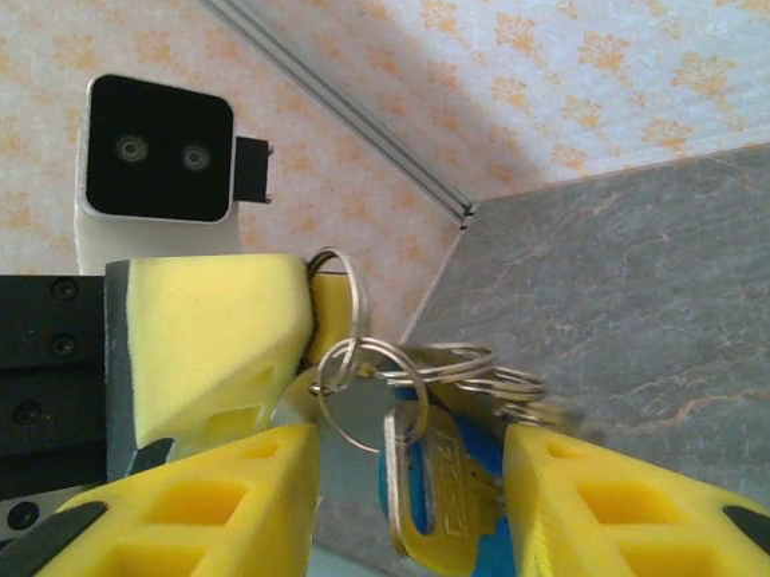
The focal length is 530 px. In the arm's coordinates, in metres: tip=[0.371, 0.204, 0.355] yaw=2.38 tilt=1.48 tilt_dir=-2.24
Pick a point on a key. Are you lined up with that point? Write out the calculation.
Key: at (442, 537)
Spot straight below the gripper: (423, 454)
Error right in the picture ≈ -0.002 m
Error up in the picture ≈ -0.012 m
Picture right, in the arm's axes = (cos(yaw), sin(yaw)) = (cos(2.38), sin(2.38)) = (-0.724, 0.690)
Picture up, in the arm's axes = (-sin(yaw), cos(yaw)) = (-0.690, -0.724)
Move = error right × picture right + error up × picture up = -0.002 × (-0.724, 0.690) + (-0.012) × (-0.690, -0.724) = (0.010, 0.007) m
New position = tip + move = (0.371, 0.204) + (0.010, 0.007) = (0.381, 0.211) m
Length of the move = √(0.010² + 0.007²) = 0.012 m
Lined up (within 0.02 m)? 0.012 < 0.02, so yes
